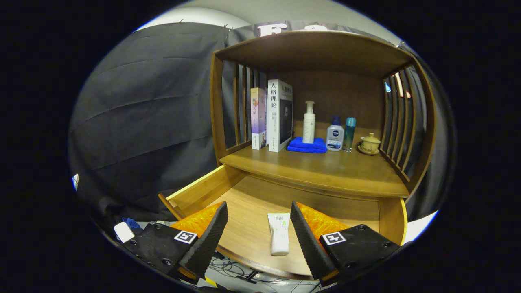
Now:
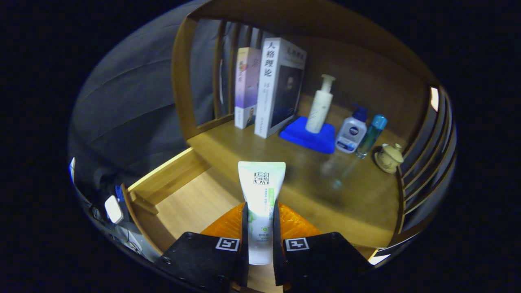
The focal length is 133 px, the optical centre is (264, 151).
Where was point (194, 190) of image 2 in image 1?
[226, 201]
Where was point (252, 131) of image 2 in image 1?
[266, 149]
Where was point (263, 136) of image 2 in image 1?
[276, 150]
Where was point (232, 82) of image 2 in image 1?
[246, 115]
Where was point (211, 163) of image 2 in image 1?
[248, 170]
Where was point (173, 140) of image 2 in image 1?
[183, 175]
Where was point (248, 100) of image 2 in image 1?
[261, 127]
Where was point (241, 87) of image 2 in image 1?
[256, 118]
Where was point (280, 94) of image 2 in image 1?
[282, 120]
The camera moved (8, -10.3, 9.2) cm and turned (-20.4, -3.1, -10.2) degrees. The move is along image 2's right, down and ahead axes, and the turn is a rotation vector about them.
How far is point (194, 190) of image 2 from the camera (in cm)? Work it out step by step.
Same point in image 1: (226, 201)
Lens distortion: too large to triangulate
Depth by eye ≈ 30.1 cm
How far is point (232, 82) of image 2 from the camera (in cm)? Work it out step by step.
Same point in image 1: (246, 115)
Lens distortion: too large to triangulate
Depth by eye ≈ 29.3 cm
